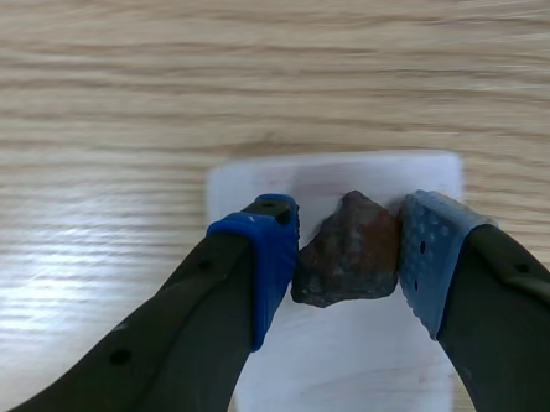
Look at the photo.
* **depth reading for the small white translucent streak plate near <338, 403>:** 13.4 centimeters
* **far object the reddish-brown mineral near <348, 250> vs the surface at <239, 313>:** The reddish-brown mineral near <348, 250>
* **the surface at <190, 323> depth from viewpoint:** 8.2 centimeters
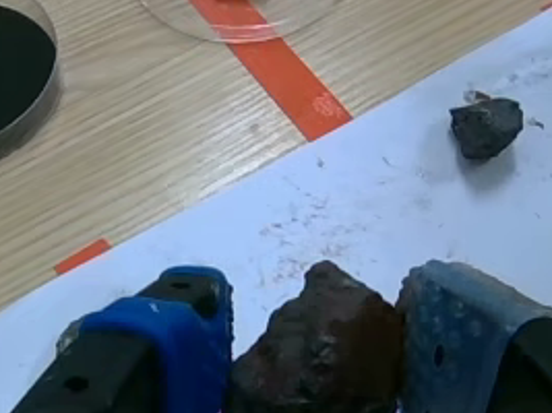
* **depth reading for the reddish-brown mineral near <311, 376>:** 11.8 centimeters
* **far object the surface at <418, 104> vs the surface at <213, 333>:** The surface at <418, 104>
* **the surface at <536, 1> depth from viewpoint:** 34.2 centimeters
